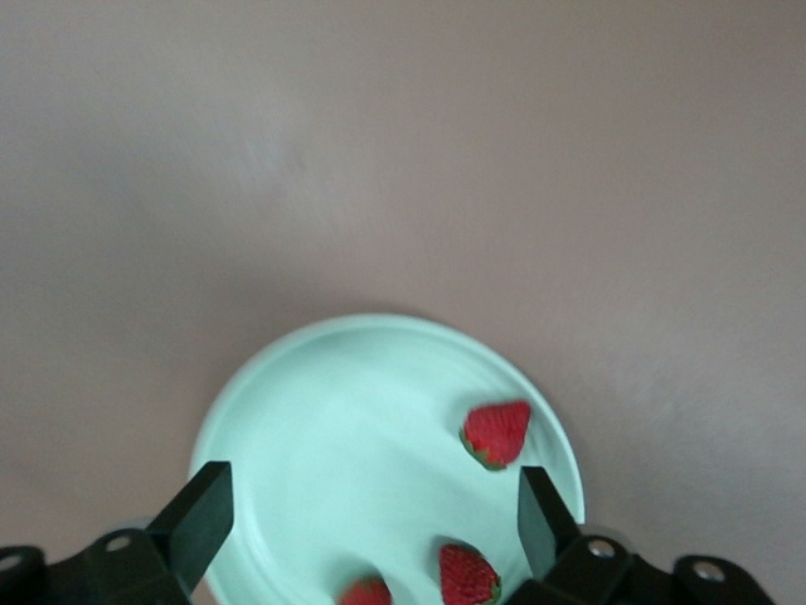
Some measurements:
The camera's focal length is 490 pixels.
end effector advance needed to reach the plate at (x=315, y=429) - 10 centimeters
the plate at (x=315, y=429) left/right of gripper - left
